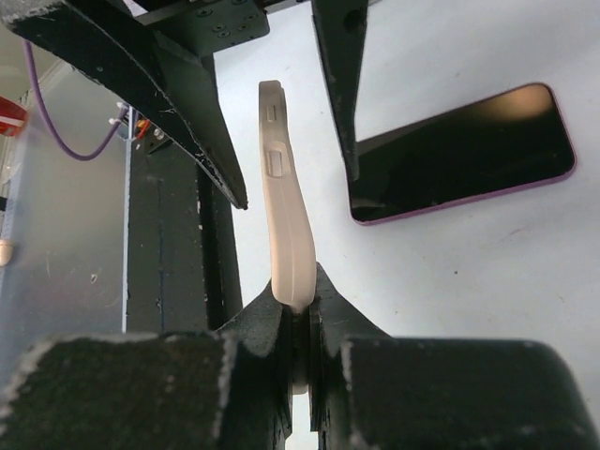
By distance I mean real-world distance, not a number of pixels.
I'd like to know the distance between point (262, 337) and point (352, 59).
10.9cm

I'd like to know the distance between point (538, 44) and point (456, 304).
19.0cm

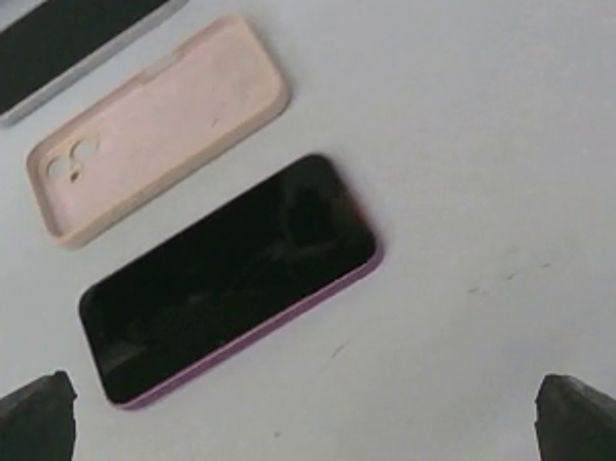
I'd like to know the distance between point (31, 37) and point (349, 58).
21.8cm

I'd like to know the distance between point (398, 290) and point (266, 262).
6.6cm

